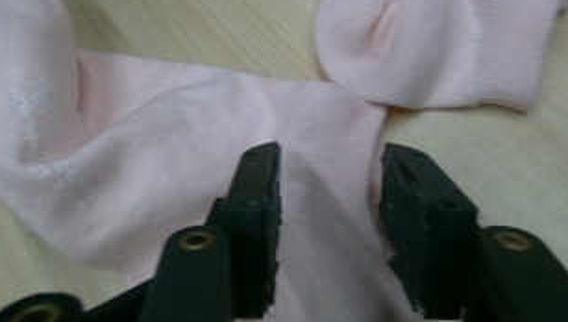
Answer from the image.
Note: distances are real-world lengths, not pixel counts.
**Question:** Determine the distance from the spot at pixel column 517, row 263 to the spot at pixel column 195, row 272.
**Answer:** 2 inches

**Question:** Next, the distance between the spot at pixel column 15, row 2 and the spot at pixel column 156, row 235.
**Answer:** It comes to 3 inches.

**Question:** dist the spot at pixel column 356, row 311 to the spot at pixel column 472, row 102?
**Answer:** I get 3 inches.

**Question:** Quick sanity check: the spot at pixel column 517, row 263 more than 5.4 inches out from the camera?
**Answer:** nope

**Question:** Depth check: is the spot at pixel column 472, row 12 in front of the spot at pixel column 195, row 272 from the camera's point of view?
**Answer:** nope

